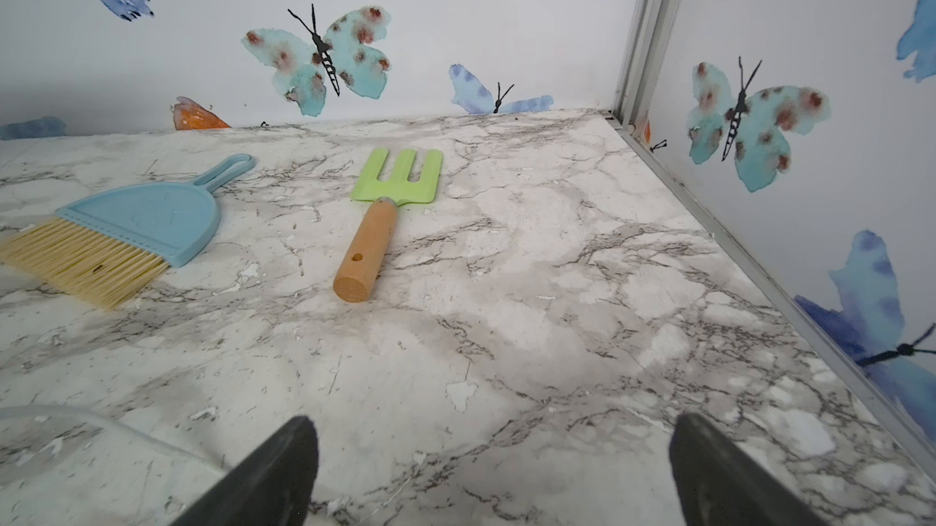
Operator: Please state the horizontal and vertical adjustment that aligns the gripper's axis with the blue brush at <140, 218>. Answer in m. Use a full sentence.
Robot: In the gripper frame, pointing the fingers straight at the blue brush at <140, 218> calls for a shift of 0.259 m to the left and 0.031 m down.
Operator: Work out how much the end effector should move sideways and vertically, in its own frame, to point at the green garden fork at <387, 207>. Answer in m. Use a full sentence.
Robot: To line the gripper up with the green garden fork at <387, 207> in its own frame, it should move 0.075 m to the left and 0.024 m down.
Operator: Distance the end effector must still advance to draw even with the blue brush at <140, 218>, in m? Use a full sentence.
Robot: The approach depth from the fingertips to the blue brush at <140, 218> is about 0.186 m.
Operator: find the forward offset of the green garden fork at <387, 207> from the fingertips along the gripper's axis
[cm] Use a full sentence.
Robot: The fingertips would draw even with the green garden fork at <387, 207> after a forward move of 19.2 cm.
